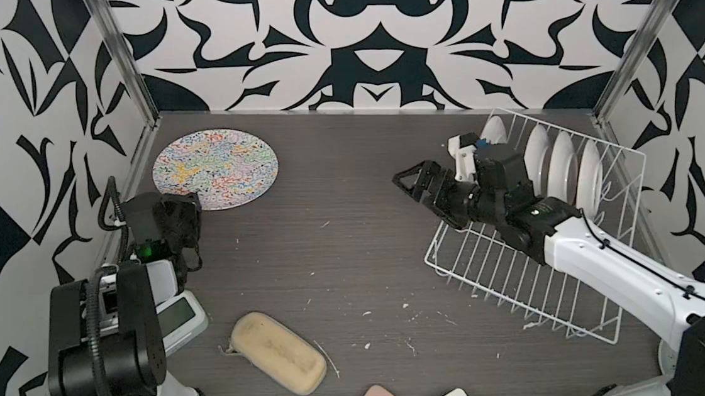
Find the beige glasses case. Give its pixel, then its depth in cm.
(279, 352), 81.7 cm
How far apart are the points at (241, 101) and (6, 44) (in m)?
0.559
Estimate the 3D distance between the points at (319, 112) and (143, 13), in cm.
47.7
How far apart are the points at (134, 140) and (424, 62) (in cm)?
78.4
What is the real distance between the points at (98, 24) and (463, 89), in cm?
87.4
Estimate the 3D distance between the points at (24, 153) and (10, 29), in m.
0.208
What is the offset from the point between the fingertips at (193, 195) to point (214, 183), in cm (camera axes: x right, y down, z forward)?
3.1, -2.4, 3.6
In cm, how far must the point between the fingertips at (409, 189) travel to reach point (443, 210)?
10.5
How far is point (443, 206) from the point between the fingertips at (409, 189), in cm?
10.6
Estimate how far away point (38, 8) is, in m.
0.855
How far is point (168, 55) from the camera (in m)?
1.150
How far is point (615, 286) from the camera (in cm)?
52.3
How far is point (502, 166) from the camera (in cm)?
63.5
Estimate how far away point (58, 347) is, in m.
0.461
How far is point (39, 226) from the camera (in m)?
0.859
